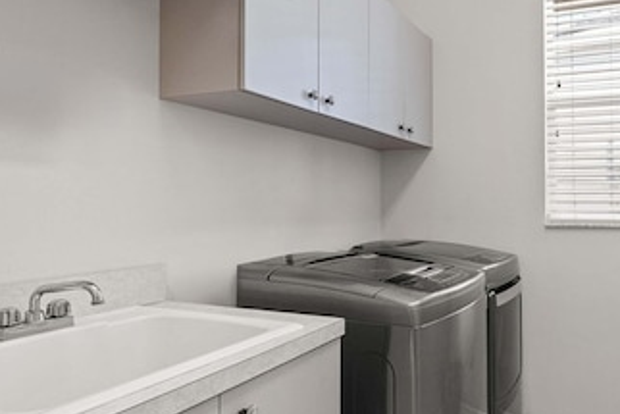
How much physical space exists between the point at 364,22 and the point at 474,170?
1033 mm

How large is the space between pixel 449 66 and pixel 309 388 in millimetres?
2163

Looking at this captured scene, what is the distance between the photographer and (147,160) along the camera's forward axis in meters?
1.71

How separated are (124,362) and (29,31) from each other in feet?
2.71

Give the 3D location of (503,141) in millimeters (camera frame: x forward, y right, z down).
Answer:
(2690, 1017, -342)

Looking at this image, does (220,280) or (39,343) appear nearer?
(39,343)

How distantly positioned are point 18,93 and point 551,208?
87.7 inches

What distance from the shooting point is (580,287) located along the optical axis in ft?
8.12

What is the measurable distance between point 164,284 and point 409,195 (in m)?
1.61

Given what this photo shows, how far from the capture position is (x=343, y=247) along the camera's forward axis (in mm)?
2689

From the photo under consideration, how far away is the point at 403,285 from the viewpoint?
4.97ft

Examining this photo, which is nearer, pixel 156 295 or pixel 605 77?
pixel 156 295

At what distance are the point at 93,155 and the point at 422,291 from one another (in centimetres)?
96

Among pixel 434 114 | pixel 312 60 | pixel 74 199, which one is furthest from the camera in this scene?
pixel 434 114

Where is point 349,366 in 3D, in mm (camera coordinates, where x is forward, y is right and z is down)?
(1474, 118, 443)

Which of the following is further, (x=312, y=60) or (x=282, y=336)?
(x=312, y=60)

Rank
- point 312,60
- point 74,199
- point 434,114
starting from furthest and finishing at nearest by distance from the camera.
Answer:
point 434,114
point 312,60
point 74,199

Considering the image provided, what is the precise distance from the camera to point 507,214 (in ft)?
8.78

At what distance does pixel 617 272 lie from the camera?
2384mm

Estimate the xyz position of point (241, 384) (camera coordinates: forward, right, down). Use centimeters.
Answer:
(102, -12, 33)

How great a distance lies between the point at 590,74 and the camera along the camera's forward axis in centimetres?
251

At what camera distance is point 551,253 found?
2.56m

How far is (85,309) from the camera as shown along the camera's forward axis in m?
1.51
